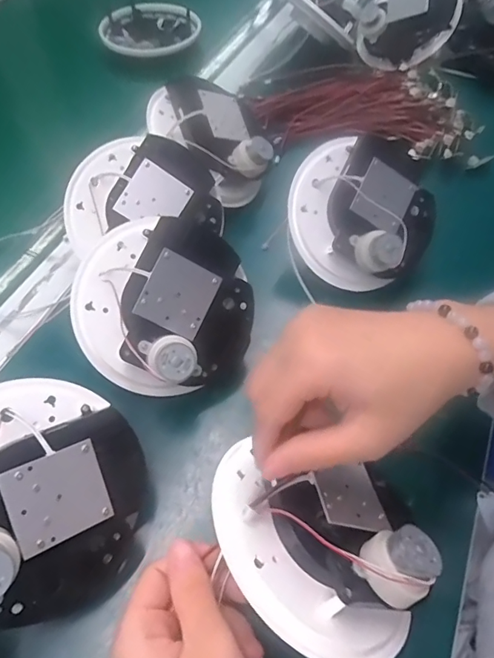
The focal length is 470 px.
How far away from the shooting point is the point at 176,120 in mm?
420

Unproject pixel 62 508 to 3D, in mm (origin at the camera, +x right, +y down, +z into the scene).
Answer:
(-97, 94, 245)

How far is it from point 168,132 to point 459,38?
474 mm

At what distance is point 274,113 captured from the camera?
0.524 meters

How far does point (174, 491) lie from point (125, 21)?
0.651 meters

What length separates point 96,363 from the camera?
12.77 inches

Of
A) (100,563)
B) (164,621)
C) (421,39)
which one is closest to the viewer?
(164,621)

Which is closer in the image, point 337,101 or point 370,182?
point 370,182

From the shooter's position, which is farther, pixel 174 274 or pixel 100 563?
pixel 174 274

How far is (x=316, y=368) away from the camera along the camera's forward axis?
0.661 ft

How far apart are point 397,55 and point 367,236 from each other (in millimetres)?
358

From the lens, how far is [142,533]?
32.3 centimetres

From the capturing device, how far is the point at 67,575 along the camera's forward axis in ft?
0.841

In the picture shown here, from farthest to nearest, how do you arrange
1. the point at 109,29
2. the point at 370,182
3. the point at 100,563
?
the point at 109,29
the point at 370,182
the point at 100,563

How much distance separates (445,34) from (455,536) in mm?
556

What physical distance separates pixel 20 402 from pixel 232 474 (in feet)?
0.418

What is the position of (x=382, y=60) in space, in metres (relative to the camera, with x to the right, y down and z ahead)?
(0.173, -0.342, 0.595)

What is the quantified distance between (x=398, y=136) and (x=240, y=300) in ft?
0.981

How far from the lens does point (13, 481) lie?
0.234m

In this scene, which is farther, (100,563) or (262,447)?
(100,563)

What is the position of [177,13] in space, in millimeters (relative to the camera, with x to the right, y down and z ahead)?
(-97, -438, 649)

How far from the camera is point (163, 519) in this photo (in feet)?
0.998

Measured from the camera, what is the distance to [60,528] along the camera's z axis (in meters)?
0.243
